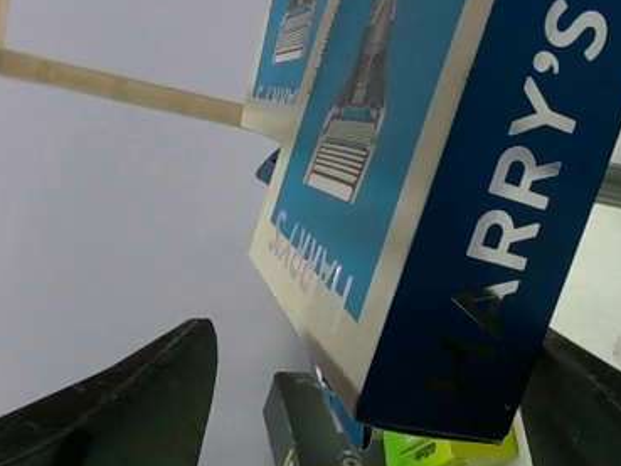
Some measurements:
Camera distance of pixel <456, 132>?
10.5 cm.
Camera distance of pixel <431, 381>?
11.4 cm.
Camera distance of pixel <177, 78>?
77.1 cm.
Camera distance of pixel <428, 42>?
12.1 cm.
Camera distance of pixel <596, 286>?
39.6 cm.
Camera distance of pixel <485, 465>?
45.0 cm.
